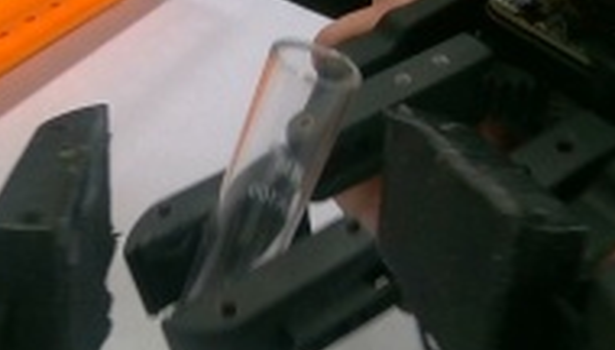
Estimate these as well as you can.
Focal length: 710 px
Query: Less than 6.4 cm from the camera: is that where the surface at (568, 183) is?
[A] Yes
[B] No
Result: [B] No
Query: Is the surface at (331, 105) at less than 23 cm from the camera?
[A] No
[B] Yes
Result: [B] Yes
Query: At what distance from the camera does the surface at (509, 115) appear?
[A] 29 cm
[B] 50 cm
[C] 17 cm
[D] 85 cm
Result: [C] 17 cm
Query: how far is it the surface at (250, 199) to the surface at (509, 115)
[A] 11 cm
[B] 8 cm
Result: [B] 8 cm
